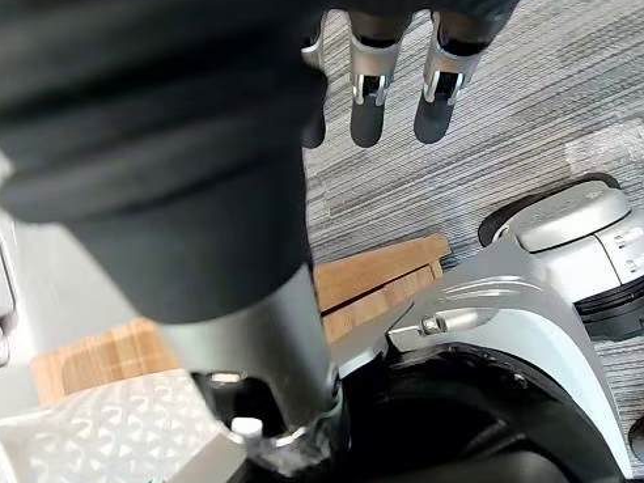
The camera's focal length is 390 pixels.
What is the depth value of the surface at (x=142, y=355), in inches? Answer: about 16.1 inches
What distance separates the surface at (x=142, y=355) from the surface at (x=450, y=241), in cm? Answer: about 49.4 centimeters
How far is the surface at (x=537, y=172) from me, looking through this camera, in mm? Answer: about 587 millimeters
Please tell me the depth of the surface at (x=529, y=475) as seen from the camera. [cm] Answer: about 6.6 centimeters
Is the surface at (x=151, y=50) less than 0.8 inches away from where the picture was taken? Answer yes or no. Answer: no
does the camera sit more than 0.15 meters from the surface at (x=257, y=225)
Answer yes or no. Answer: no
